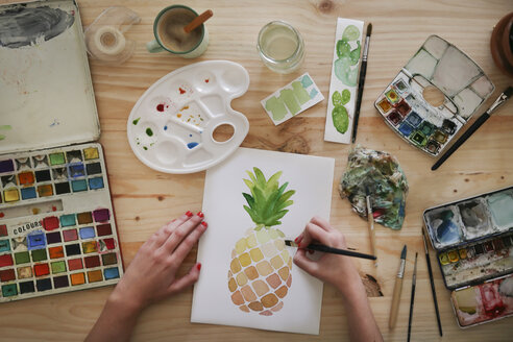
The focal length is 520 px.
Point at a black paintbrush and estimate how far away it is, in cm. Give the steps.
Location: (361, 81)
Opposite edges: (352, 142), (369, 23)
Size in pixels = √((369 - 352)² + (142 - 23)²) = 120 px
True size ≈ 19.9 cm
Depth = focal length · true size / size in pixels = 520 · 19.9 / 120 = 86.2 cm
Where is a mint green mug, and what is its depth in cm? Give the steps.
Location: (177, 33)
Opposite edges: (153, 23), (206, 46)
Size in pixels = √((206 - 153)² + (46 - 23)²) = 58 px
True size ≈ 9.3 cm
Depth = focal length · true size / size in pixels = 520 · 9.3 / 58 = 83.4 cm
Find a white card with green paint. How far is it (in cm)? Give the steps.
Location: (344, 80)
Opposite edges: (337, 142), (350, 19)
Size in pixels = √((350 - 337)² + (142 - 19)²) = 124 px
True size ≈ 20.7 cm
Depth = focal length · true size / size in pixels = 520 · 20.7 / 124 = 86.8 cm
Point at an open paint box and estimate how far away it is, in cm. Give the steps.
Location: (434, 77)
Opposite edges: (400, 137), (466, 55)
Size in pixels = √((466 - 400)² + (137 - 55)²) = 105 px
True size ≈ 17.4 cm
Depth = focal length · true size / size in pixels = 520 · 17.4 / 105 = 86.2 cm
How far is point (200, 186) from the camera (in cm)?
86.8
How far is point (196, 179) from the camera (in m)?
0.868
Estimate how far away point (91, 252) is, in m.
0.850
